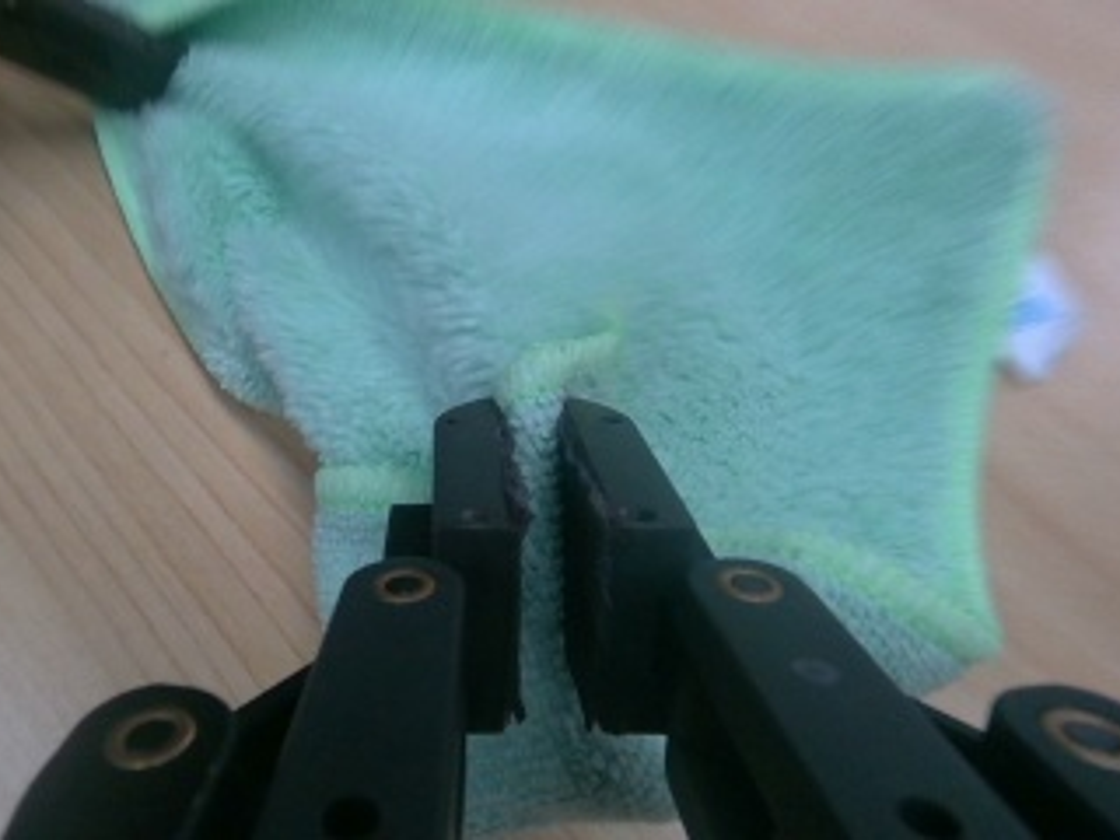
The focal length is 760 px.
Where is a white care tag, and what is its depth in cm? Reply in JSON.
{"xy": [1048, 309], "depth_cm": 17.4}
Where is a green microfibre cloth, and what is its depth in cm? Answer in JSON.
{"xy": [470, 201], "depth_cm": 18.7}
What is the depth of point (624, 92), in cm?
20.2
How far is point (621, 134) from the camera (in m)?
0.20
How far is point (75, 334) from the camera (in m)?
0.18
